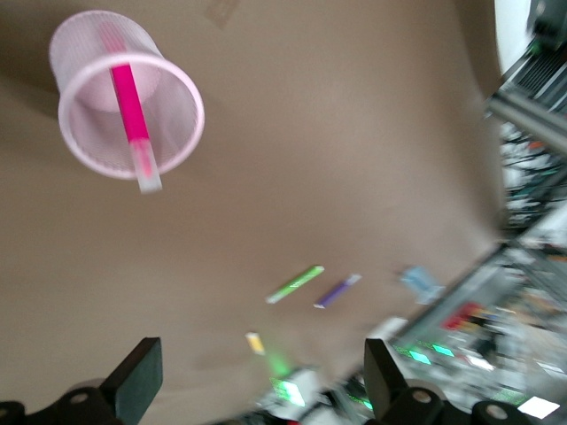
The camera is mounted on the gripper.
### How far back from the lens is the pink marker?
The camera is 24.7 centimeters from the pink marker.

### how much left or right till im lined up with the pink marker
Probably 10.9 centimeters left.

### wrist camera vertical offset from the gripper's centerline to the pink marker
Target offset 15.5 centimeters up.

